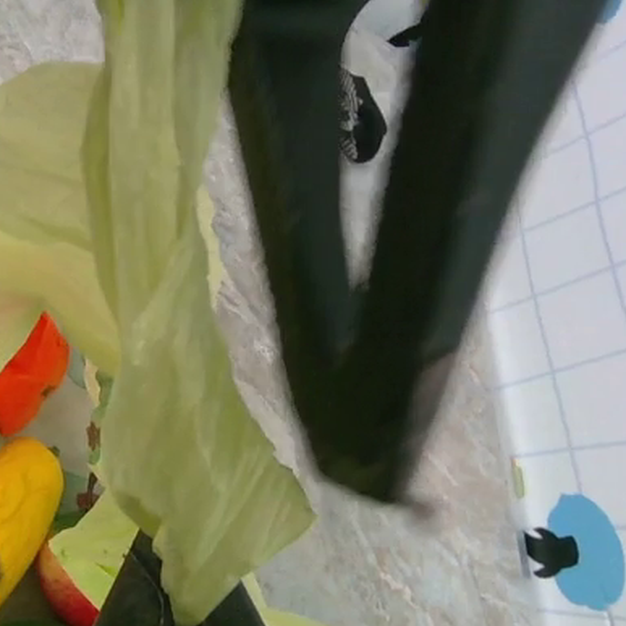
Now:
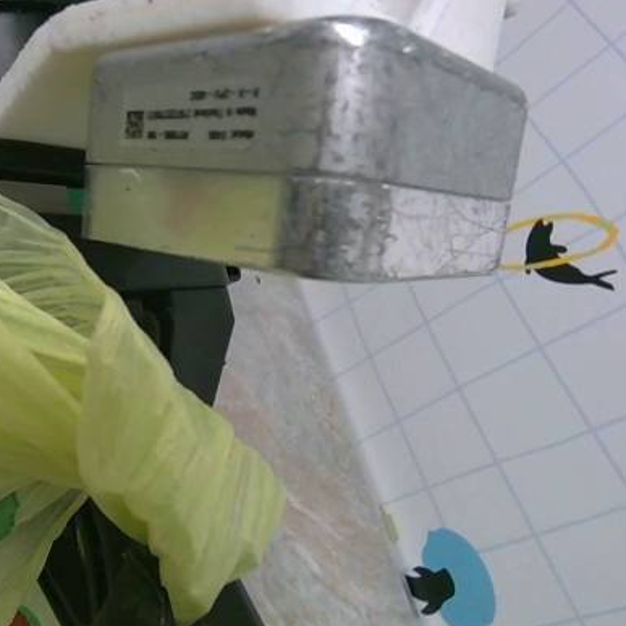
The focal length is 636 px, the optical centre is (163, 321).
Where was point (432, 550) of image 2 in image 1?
[561, 514]
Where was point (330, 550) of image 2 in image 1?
[441, 494]
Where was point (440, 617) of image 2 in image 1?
[555, 583]
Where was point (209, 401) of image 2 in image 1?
moved
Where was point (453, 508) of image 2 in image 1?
[597, 477]
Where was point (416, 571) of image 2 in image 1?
[537, 532]
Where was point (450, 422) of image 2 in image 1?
[615, 384]
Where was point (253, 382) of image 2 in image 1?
hidden
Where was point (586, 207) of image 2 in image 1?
out of view
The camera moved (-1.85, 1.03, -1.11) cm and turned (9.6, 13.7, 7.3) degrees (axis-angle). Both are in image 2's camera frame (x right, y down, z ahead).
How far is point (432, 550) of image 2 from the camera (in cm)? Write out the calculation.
Same point in image 1: (561, 514)
Lens distortion: too large to triangulate
Estimated depth ≈ 59.1 cm
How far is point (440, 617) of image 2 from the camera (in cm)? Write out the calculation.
Same point in image 1: (555, 583)
Lens distortion: too large to triangulate
Estimated depth ≈ 57.1 cm
